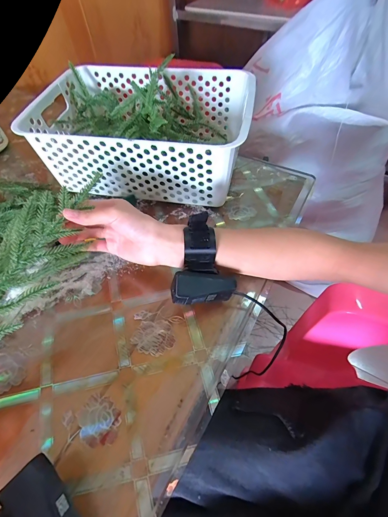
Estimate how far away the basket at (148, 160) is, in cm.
41.8
